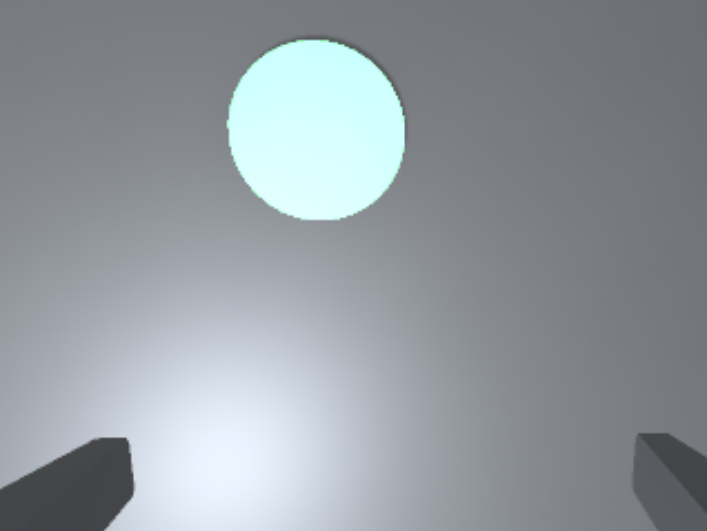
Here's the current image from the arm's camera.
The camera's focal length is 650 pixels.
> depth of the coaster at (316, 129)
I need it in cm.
33.5 cm
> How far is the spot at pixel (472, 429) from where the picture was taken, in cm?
35.5 cm
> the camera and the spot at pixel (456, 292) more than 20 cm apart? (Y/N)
Y
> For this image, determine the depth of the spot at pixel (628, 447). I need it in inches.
14.1 in
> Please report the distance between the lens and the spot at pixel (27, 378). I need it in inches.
13.7 in
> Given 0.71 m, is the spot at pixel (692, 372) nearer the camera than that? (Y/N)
Y
